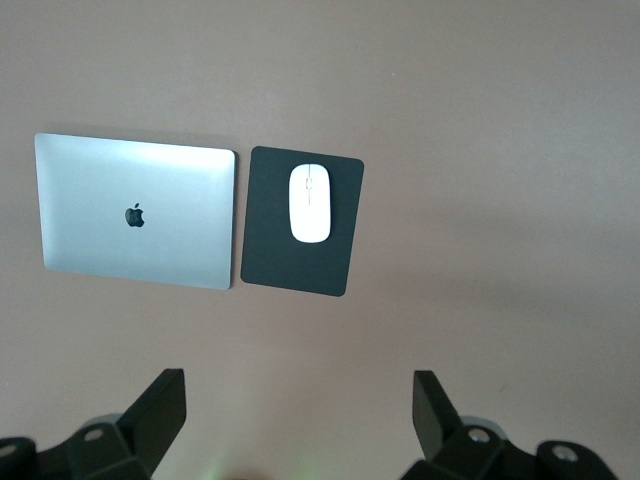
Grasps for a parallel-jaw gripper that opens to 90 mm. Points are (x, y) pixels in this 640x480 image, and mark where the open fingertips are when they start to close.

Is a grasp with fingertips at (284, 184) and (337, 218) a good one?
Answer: Yes

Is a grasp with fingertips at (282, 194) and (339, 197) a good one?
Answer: Yes

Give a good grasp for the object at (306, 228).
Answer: [[284, 202], [337, 202]]

